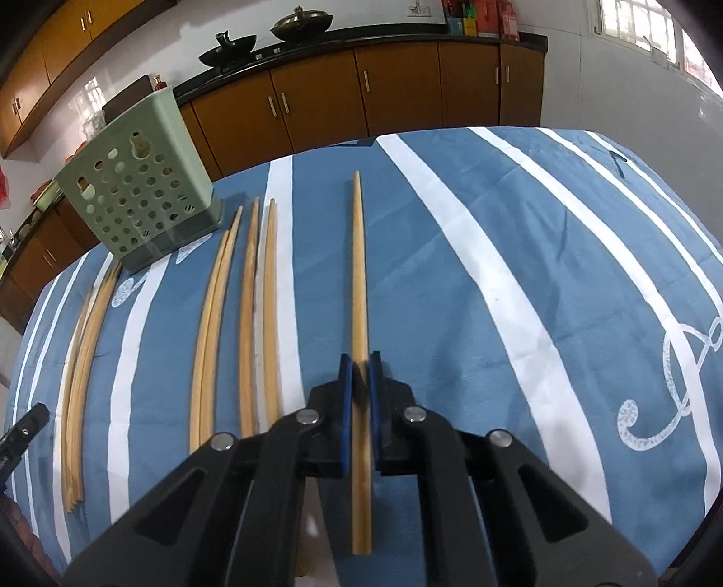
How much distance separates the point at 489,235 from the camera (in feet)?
0.570

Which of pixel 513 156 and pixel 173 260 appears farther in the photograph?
pixel 513 156

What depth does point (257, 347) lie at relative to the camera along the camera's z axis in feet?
0.487

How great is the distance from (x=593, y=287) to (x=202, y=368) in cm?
24.8

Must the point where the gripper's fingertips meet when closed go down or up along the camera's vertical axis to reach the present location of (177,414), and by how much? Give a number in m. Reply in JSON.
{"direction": "down", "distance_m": 0.034}

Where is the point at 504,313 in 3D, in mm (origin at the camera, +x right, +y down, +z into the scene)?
(78, 10, 136)

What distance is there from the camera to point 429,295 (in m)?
0.151

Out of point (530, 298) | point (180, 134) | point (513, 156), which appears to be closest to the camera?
point (530, 298)

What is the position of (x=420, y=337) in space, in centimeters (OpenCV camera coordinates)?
(3.0, 2.2, 13.7)

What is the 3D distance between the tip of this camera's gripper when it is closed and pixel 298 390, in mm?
33

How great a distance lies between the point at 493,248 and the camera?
0.166 metres

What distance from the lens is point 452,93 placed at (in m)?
1.101

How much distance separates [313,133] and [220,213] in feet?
3.775

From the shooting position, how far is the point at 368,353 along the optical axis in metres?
0.134

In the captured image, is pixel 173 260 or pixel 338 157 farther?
pixel 338 157

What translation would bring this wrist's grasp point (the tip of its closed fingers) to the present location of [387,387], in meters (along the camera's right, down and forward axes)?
(0.009, -0.004, -0.034)

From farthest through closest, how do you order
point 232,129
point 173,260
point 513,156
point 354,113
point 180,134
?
point 354,113 > point 232,129 > point 513,156 > point 173,260 > point 180,134

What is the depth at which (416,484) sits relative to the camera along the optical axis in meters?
0.094

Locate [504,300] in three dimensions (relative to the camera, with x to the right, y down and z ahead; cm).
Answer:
(8.1, 0.3, 14.1)

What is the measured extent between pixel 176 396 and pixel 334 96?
52.15 inches

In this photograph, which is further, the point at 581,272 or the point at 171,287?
the point at 171,287

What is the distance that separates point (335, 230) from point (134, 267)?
0.221 metres

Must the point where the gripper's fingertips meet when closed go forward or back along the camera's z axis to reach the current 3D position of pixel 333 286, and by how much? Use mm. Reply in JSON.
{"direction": "forward", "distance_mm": 37}

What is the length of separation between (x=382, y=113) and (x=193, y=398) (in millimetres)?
1404

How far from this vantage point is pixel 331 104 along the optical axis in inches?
41.79

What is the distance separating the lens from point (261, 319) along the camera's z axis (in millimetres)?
161

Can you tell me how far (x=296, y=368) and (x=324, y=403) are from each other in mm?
54
